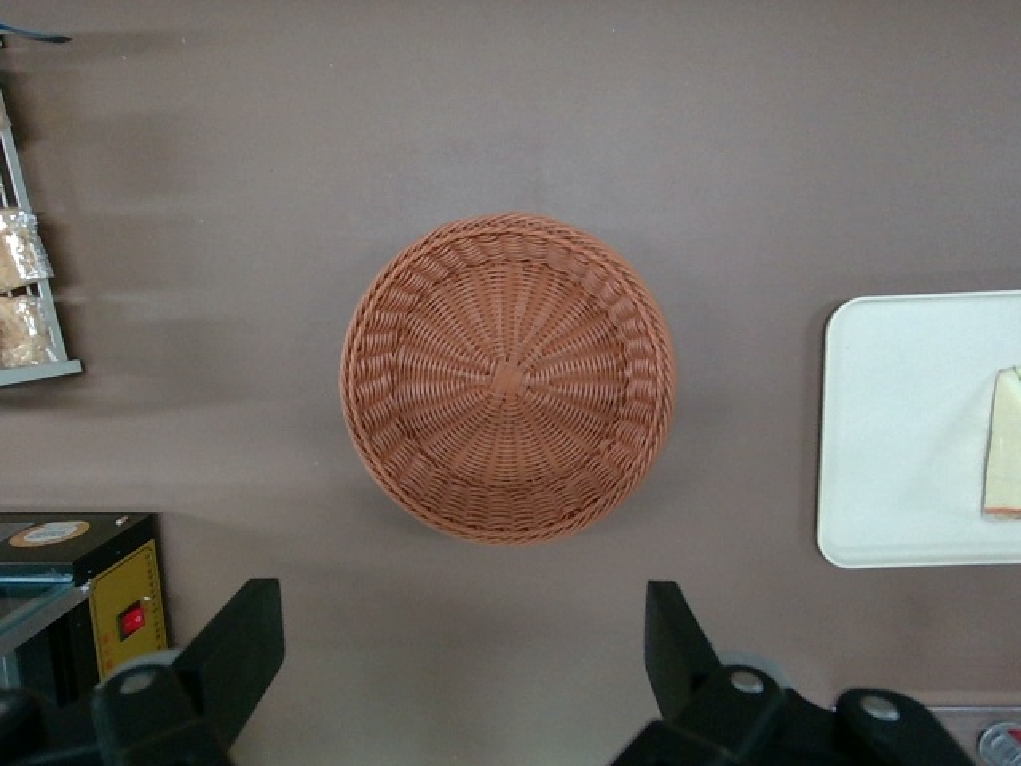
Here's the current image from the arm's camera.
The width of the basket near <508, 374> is 29.1 centimeters.
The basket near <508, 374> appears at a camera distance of 58.2 centimeters.
